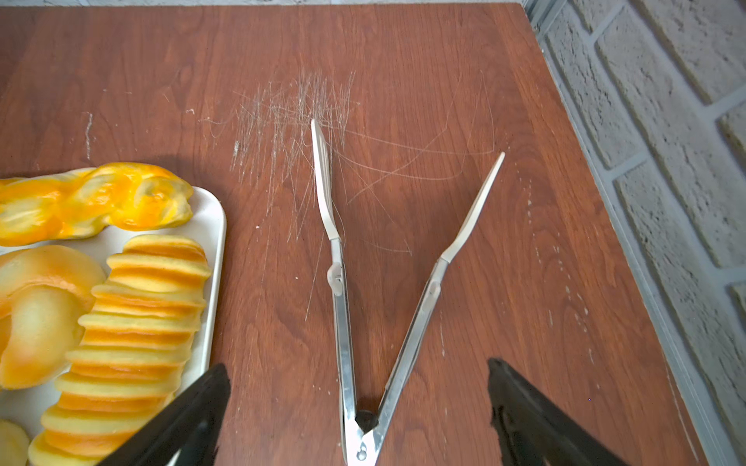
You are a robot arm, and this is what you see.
Q: Determine the left-right offset of the tray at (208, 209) from the fingertips. [cm] Answer in JSON. Positive means right.
A: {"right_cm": -12.5}
Q: How far must the end effector move forward until its tips are level with the tray (cm)? Answer in JSON.
A: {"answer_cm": 13.4}
